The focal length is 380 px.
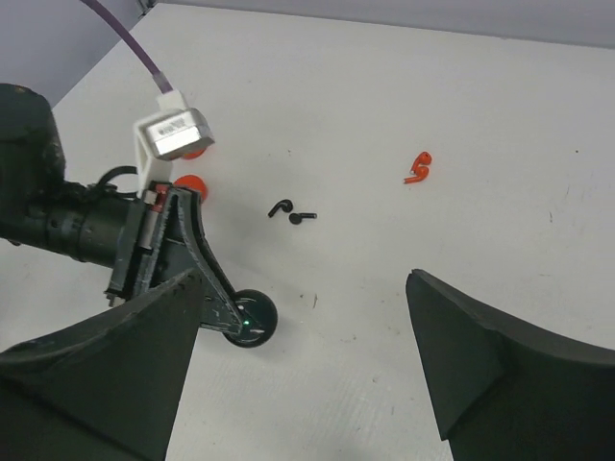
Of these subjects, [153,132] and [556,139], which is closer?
[153,132]

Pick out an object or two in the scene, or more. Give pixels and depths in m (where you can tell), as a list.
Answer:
- red disc (191, 183)
- case (252, 319): 0.310 m

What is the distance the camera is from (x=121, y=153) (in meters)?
0.573

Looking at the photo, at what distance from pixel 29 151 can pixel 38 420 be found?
226mm

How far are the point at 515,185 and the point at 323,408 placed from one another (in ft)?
1.043

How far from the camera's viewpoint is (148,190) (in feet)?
0.885

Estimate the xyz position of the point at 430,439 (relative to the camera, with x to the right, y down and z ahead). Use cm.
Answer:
(10.4, 17.7, 31.8)

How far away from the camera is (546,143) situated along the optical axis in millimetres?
440

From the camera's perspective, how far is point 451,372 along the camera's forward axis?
105 millimetres

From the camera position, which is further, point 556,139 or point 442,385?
point 556,139

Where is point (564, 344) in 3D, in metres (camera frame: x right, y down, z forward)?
(0.053, 0.023, 0.076)

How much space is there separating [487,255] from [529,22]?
14.92 inches

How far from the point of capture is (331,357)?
1.202ft

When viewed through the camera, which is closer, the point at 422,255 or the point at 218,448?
the point at 218,448

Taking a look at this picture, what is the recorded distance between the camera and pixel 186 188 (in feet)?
0.979

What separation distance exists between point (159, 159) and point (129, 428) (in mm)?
218

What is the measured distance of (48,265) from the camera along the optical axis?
49.1 centimetres

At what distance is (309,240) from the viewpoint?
435mm
